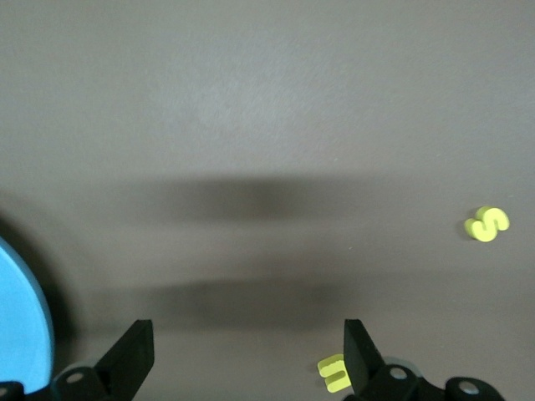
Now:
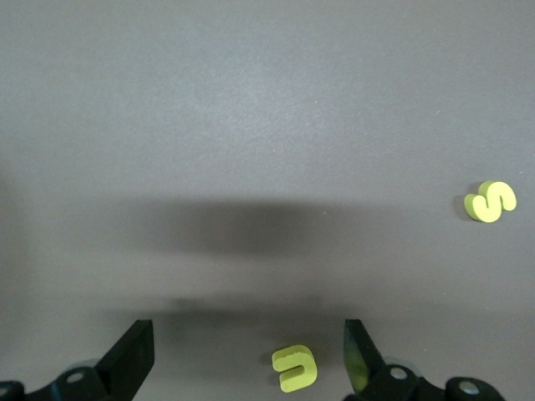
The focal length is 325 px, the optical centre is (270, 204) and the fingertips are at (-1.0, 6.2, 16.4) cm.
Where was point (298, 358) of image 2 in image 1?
[339, 365]
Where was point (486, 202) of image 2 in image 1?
[484, 226]
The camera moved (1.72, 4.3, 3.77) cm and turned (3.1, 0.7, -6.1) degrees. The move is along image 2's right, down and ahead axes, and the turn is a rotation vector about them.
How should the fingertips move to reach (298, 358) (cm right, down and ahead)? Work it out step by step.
In image 1: (339, 365)
Lens distortion: small
Without the rotation = (339, 365) rotated by (-3.1, -0.7, 6.1) degrees = (318, 394)
Disparity in y = 394 - 358 = 36 px
Pixels from centre = 394 - 204 = 190 px
Depth = (focal length * move down - pixels from centre * move ahead) / disparity = (325 * 4.3 - 190 * 3.77) / 36 = (1397.5 - 716.3) / 36 = 681.2 / 36 = 18.9 cm
Right of the camera = (x - centre x) * depth / focal length = (298 - 270) * 18.9 / 325 = 1.6 cm
Down from the camera = (y - centre y) * depth / focal length = (358 - 204) * 18.9 / 325 = 9.0 cm
From the fingertips = (right, down, depth) - fingertips = (1.6, 9.0, 18.9) - (-1.0, 6.2, 16.4) = (2.6, 2.8, 2.5) cm
Between the fingers? no
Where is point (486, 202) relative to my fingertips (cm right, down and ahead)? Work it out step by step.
In image 1: (484, 226)
Lens distortion: small
Without the rotation = (484, 226) rotated by (-3.1, -0.7, 6.1) degrees = (475, 266)
Disparity in y = 266 - 202 = 64 px
Pixels from centre = 266 - 204 = 62 px
Depth = (focal length * move down - pixels from centre * move ahead) / disparity = (325 * 4.3 - 62 * 3.77) / 64 = (1397.5 - 233.74) / 64 = 1163.76 / 64 = 18.2 cm
Right of the camera ≈ 12.3 cm
Down from the camera ≈ -0.1 cm
From the fingertips = (right, down, depth) - fingertips = (12.3, -0.1, 18.2) - (-1.0, 6.2, 16.4) = (13.3, -6.3, 1.8) cm
Between the fingers? no
